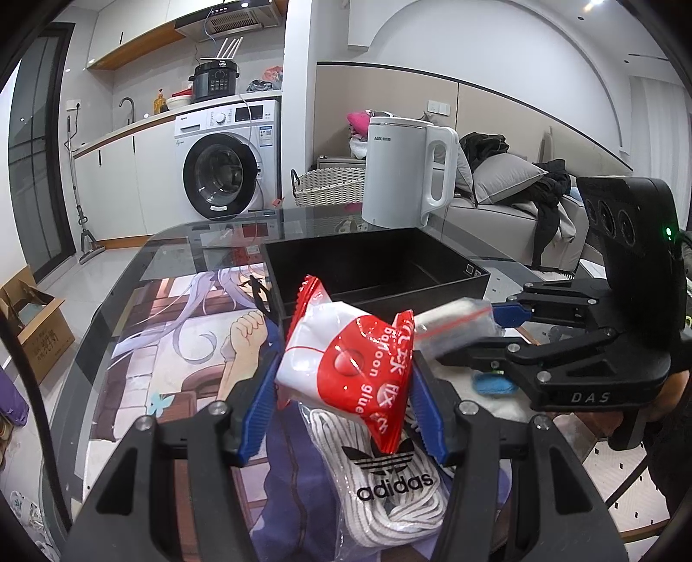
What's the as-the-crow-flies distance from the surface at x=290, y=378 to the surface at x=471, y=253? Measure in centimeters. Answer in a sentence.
The surface at x=471, y=253 lies at a distance from the surface at x=290, y=378 of about 48 cm.
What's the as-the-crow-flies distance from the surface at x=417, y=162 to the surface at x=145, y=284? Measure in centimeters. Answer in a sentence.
The surface at x=145, y=284 lies at a distance from the surface at x=417, y=162 of about 52 cm.
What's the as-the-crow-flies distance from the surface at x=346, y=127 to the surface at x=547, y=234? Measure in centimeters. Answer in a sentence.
The surface at x=547, y=234 lies at a distance from the surface at x=346, y=127 of about 149 cm.
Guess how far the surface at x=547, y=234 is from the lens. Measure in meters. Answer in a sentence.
The camera is separated from the surface at x=547, y=234 by 1.20 m.
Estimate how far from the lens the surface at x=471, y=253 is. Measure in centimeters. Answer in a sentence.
Measured from the camera, the surface at x=471, y=253 is 48 cm away.
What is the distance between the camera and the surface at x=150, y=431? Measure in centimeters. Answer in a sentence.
The depth of the surface at x=150, y=431 is 6 cm.
